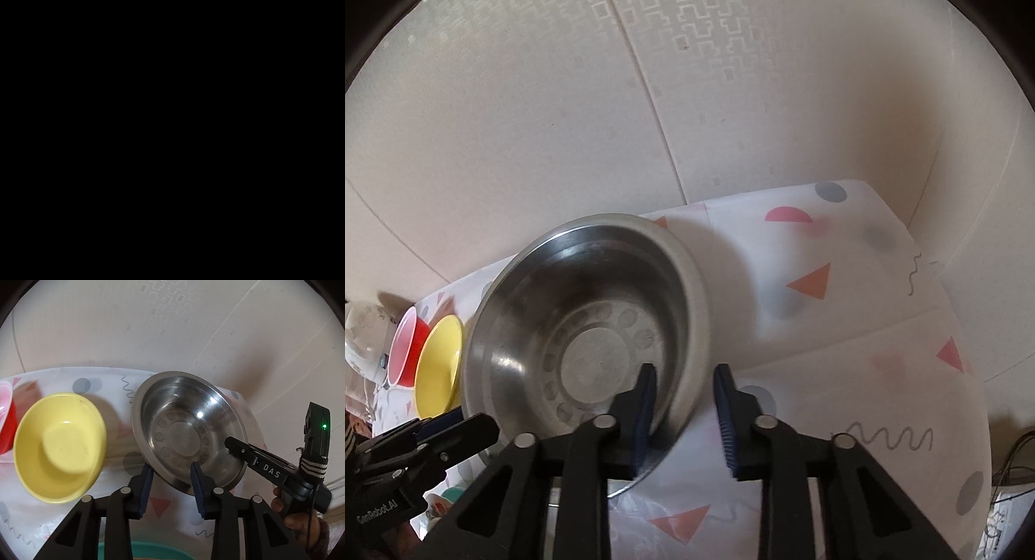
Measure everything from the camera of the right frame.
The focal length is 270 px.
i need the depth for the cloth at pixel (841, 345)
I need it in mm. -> 151 millimeters
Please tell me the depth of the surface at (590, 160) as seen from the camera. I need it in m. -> 0.223 meters
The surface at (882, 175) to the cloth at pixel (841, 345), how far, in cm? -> 25.6 centimeters
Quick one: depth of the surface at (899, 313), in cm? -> 14.6 centimeters
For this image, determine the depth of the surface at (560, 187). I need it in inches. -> 9.5 inches
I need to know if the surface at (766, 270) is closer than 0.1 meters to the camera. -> no
